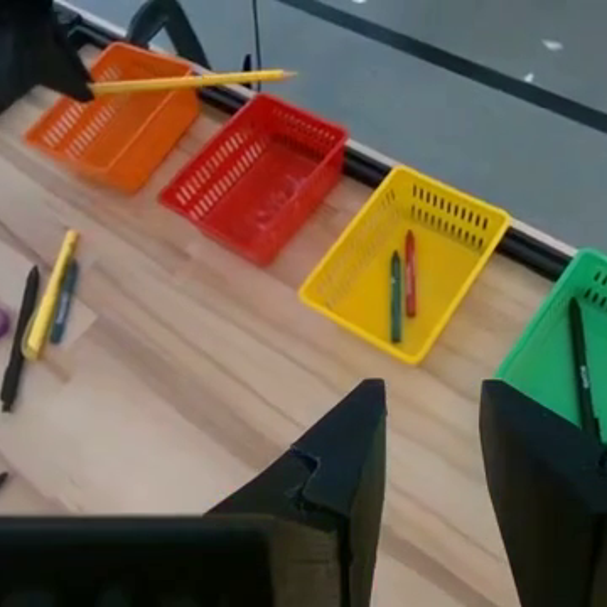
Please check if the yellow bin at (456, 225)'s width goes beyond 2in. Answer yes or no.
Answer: yes
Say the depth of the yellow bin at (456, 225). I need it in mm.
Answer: 492mm
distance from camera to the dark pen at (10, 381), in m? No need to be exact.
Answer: 0.48m
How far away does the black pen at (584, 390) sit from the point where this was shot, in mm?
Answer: 430mm
